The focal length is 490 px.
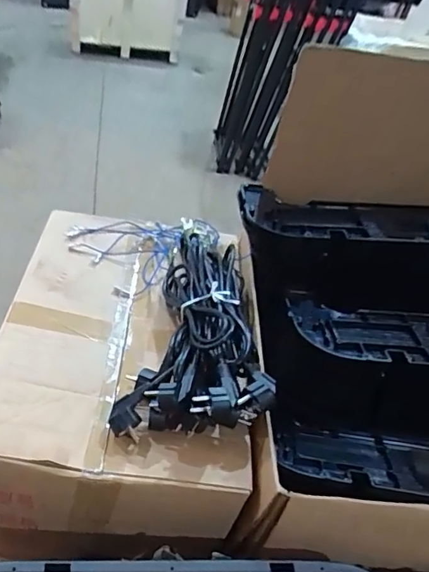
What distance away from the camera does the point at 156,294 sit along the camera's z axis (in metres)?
0.79

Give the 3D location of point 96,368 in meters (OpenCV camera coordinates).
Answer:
(-0.160, 0.112, 0.636)

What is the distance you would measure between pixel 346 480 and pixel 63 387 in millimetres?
371

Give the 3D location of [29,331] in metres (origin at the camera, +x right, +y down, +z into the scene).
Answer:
(-0.259, 0.065, 0.659)

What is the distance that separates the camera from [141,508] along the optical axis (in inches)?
20.51

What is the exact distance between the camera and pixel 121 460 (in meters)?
0.52

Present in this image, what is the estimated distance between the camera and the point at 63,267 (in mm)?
791

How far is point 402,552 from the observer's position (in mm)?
567

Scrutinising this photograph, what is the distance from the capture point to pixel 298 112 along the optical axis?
0.98m

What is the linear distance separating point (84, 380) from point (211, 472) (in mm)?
207

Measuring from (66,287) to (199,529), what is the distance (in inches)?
16.35

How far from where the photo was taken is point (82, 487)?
49.7 cm

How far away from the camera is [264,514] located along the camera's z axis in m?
0.52

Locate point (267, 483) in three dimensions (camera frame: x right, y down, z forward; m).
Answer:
(0.057, 0.216, 0.515)

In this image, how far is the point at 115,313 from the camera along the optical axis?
737 mm

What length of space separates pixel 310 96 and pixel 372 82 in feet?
0.30

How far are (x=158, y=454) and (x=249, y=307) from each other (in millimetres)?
328

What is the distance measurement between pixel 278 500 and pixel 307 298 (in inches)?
14.81
